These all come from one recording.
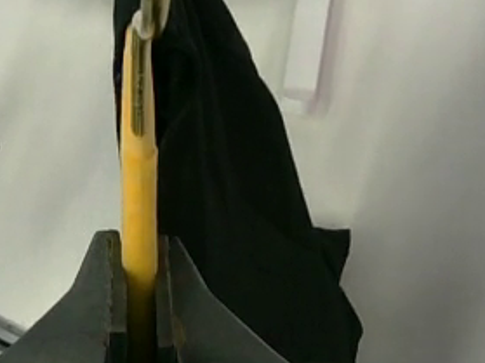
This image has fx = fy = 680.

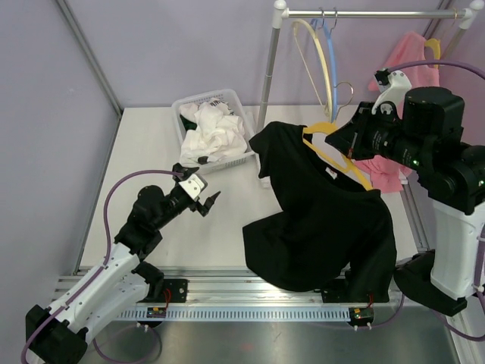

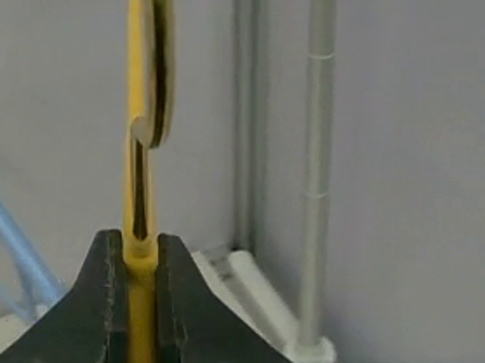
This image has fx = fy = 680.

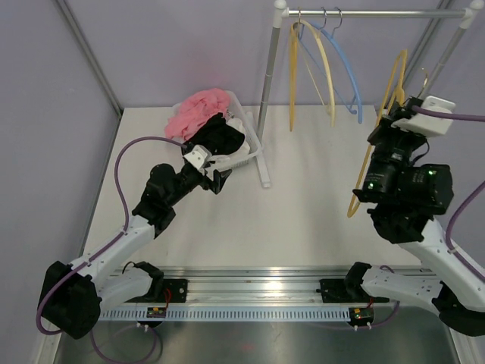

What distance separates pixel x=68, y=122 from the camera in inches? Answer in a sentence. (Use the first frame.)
I'd estimate 27.3 inches.
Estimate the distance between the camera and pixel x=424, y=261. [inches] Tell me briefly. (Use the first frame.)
Close to 22.9 inches.
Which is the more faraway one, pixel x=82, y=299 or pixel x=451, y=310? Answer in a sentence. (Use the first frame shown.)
That would be pixel x=451, y=310.
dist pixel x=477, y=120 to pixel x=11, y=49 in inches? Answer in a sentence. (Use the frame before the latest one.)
The distance is about 17.1 inches.
